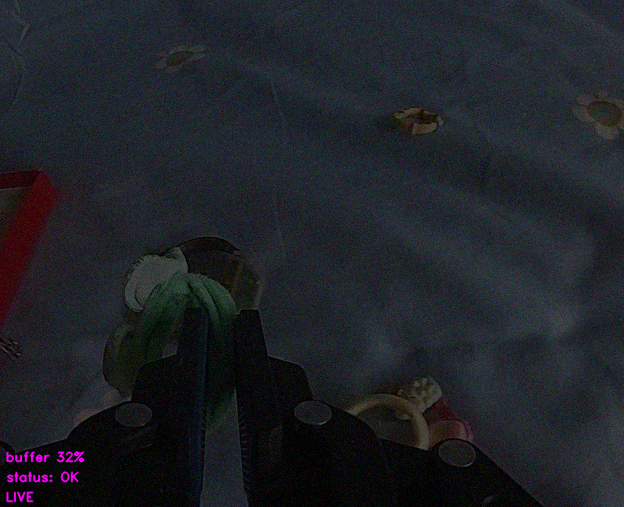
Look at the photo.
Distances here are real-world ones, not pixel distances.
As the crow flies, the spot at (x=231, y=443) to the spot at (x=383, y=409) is 0.063 meters.
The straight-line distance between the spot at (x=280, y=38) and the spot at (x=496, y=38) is 0.174 meters.
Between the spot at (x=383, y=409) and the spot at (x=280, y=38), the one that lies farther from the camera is the spot at (x=280, y=38).
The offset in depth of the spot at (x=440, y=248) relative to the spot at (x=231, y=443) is 0.031 meters.
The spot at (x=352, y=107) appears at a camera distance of 0.288 meters.
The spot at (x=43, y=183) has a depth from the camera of 0.286 meters.
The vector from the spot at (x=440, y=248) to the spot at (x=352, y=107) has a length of 0.120 meters.
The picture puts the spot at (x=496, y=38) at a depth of 0.318 meters.
